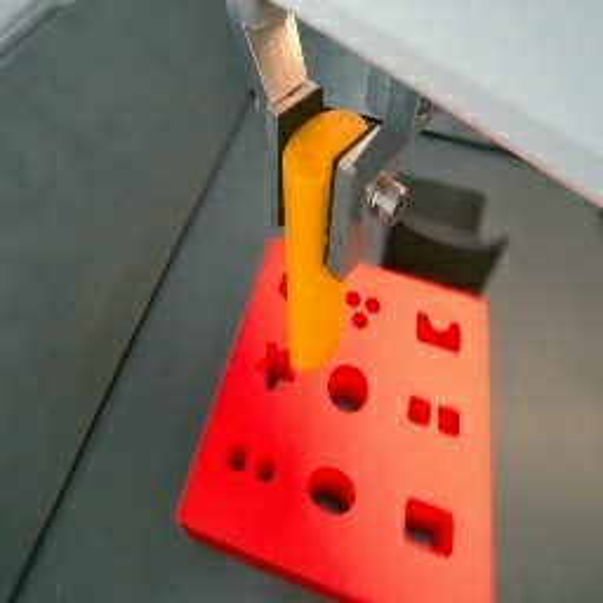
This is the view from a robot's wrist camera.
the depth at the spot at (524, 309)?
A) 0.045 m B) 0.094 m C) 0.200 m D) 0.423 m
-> D
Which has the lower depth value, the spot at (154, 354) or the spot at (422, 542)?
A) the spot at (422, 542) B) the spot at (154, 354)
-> A
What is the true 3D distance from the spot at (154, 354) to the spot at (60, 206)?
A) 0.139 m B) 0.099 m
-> A
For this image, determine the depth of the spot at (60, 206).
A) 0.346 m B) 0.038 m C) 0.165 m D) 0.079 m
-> A
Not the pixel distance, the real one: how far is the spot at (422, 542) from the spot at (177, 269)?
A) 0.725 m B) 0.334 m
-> B
